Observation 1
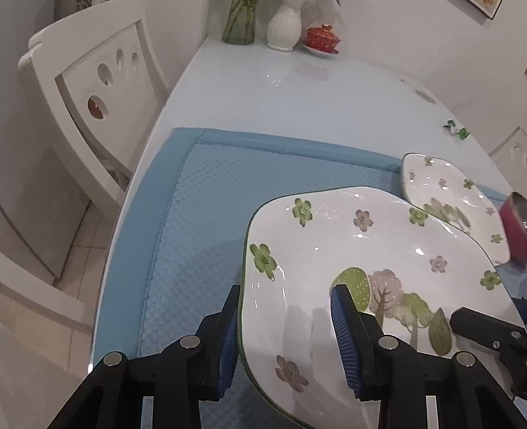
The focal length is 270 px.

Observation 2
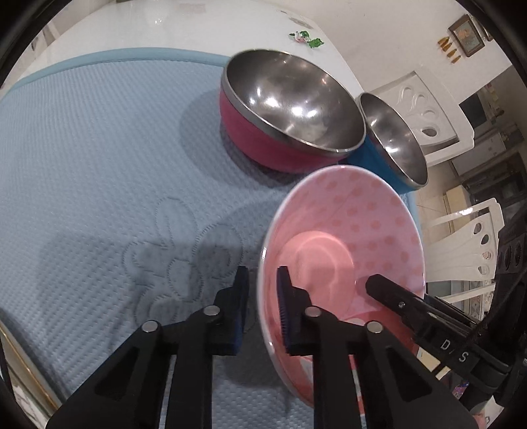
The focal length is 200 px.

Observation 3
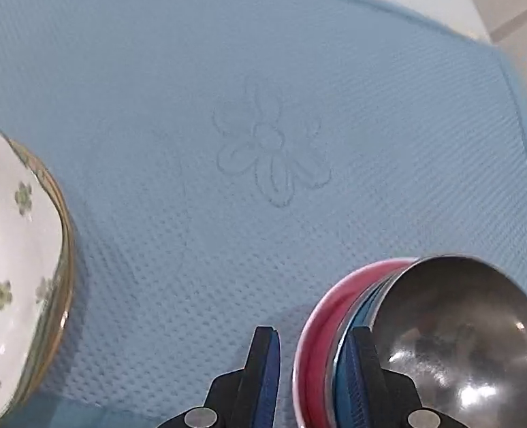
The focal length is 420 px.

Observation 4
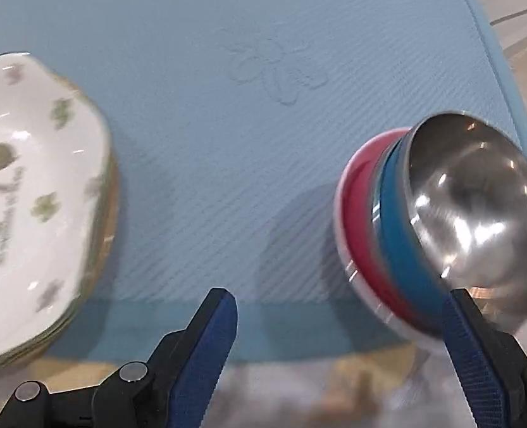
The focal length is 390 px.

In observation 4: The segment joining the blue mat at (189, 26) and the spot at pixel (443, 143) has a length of 8.9 inches.
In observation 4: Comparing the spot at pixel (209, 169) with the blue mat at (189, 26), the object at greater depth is the blue mat at (189, 26).
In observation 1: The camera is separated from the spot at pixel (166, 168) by 9.8 inches.
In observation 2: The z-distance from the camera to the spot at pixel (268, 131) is 4.0 inches.
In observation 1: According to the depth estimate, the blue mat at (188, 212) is 8.7 inches from the camera.
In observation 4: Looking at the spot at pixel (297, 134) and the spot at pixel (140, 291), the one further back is the spot at pixel (297, 134).
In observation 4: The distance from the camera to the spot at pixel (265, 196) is 9.9 inches.
